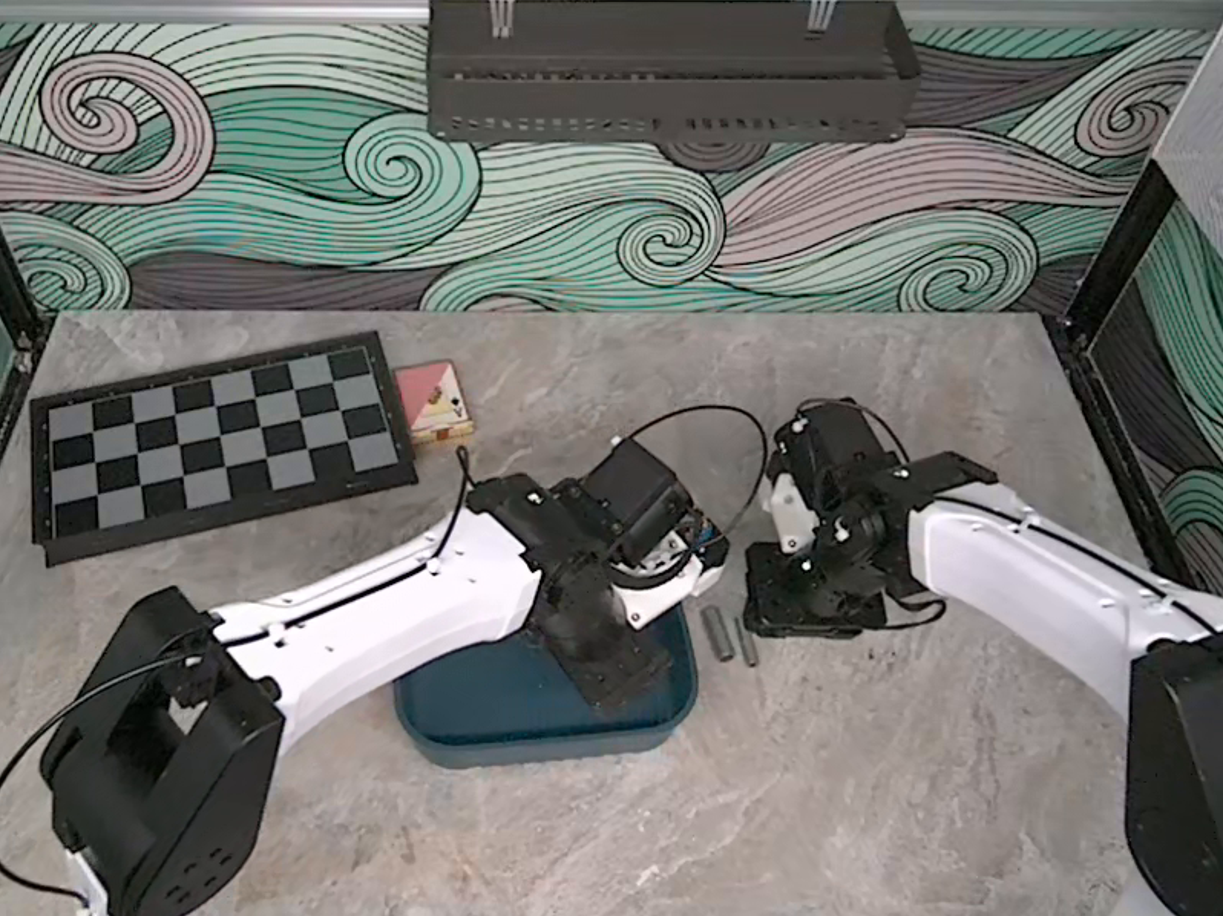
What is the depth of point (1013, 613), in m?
0.60
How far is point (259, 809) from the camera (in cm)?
50.0
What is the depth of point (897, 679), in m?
0.96
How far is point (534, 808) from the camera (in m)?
0.89
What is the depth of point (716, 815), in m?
0.89
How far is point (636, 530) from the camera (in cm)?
70.5
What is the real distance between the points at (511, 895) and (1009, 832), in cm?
39.6
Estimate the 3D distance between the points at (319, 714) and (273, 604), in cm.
5.6
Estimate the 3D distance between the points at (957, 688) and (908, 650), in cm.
5.0
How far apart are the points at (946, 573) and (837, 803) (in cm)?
33.4
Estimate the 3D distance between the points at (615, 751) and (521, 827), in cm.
9.9
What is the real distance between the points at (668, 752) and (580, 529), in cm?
35.9
